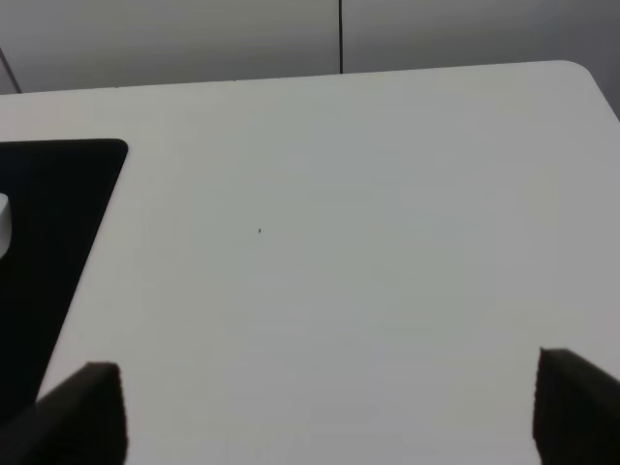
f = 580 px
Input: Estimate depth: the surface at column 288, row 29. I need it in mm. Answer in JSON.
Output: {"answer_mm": 723}
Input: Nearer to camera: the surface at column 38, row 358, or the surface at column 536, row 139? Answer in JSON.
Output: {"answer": "surface at column 38, row 358"}
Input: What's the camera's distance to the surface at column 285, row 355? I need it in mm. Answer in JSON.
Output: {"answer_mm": 414}
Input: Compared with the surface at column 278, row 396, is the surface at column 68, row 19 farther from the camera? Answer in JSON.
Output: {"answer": true}
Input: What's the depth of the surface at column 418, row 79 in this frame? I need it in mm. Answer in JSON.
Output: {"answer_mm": 645}
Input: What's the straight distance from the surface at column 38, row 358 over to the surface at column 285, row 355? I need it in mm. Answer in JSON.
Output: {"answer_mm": 181}
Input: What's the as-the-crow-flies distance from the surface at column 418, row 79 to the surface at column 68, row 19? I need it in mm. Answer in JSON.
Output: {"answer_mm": 430}
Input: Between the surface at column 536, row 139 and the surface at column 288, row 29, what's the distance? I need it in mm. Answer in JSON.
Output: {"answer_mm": 335}
